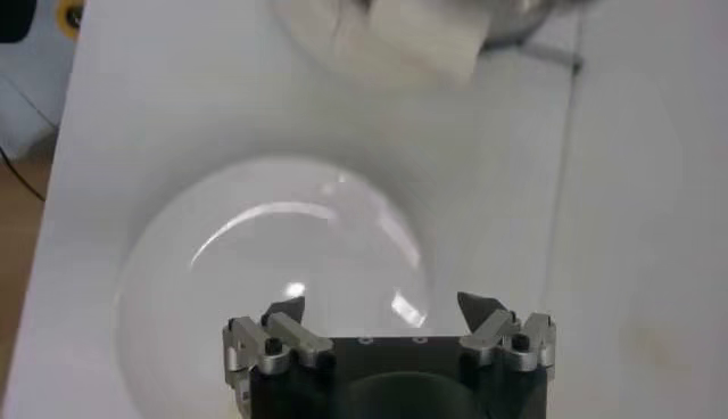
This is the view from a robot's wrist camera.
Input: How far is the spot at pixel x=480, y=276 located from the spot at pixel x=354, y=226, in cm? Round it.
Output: 19
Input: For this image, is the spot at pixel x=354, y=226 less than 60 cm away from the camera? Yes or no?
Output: Yes.
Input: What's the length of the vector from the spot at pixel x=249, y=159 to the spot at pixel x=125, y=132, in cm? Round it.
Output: 11
